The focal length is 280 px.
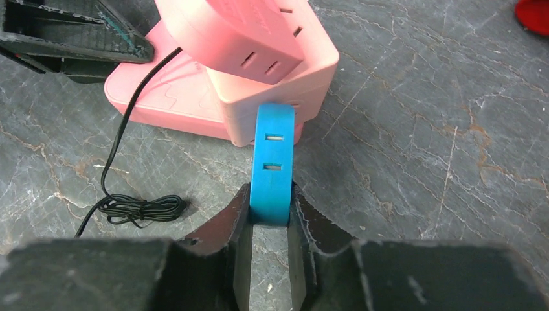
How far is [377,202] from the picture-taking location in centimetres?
19.1

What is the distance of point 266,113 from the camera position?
0.123 metres

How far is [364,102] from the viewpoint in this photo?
0.209 m

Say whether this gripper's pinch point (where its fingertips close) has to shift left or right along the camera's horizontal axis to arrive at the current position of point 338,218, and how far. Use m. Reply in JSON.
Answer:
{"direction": "right", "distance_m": 0.047}

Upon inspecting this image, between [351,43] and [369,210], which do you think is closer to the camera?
[369,210]

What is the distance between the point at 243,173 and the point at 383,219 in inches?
4.08

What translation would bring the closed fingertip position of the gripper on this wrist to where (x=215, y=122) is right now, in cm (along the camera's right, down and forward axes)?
(-3.5, -3.8, 2.8)

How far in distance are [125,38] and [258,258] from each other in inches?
6.78

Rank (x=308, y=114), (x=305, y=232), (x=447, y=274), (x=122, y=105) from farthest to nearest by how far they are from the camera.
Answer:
1. (x=122, y=105)
2. (x=308, y=114)
3. (x=305, y=232)
4. (x=447, y=274)

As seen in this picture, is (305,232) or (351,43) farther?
(351,43)

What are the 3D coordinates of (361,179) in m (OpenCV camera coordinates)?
(0.062, 0.016, 0.196)

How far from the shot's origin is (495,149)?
18.8 centimetres

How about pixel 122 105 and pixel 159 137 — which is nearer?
pixel 122 105

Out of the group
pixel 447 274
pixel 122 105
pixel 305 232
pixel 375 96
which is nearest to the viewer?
pixel 447 274

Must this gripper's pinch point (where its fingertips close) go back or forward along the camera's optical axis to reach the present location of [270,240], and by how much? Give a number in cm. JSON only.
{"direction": "forward", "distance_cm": 4.6}

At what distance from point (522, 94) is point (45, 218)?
371mm

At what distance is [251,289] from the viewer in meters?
0.190

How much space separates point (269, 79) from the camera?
116 millimetres

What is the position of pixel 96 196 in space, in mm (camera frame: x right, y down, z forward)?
(-142, 32, 222)

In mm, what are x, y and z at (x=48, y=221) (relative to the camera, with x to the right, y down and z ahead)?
(-181, 52, 224)

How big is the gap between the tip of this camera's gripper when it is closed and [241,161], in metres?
0.067

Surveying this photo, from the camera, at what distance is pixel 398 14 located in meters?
0.221

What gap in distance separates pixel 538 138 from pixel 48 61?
345 mm

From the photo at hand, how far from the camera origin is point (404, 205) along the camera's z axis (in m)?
0.188

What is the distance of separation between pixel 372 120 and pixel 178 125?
5.43 inches

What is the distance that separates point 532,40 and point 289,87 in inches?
7.94

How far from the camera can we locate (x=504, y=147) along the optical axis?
0.615 feet
